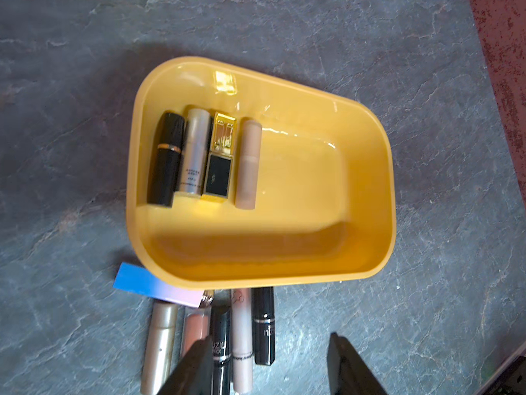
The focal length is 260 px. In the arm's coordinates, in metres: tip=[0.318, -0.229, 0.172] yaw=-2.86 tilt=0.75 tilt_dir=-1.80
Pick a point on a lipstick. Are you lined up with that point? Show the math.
Lipstick: pixel (221, 309)
Going straight down, the gripper lands at: (201, 293)
Offset right in the picture: about 0.019 m
Offset up in the picture: about -0.015 m
Picture right, in the arm's axes = (cos(yaw), sin(yaw)) = (cos(-2.86), sin(-2.86)) = (-0.961, -0.278)
Picture up, in the arm's axes = (-sin(yaw), cos(yaw)) = (0.278, -0.961)
Move = offset right * picture right + offset up * picture up = 0.019 * (-0.961, -0.278) + (-0.015) * (0.278, -0.961) = (-0.022, 0.009) m
Goal = tip + move = (0.318, -0.229) + (-0.022, 0.009) = (0.296, -0.220) m
Distance to move = sqrt((-0.022)^2 + 0.009^2) = 0.024 m
Lined up (within 0.02 m)? 0.024 >= 0.02, so no
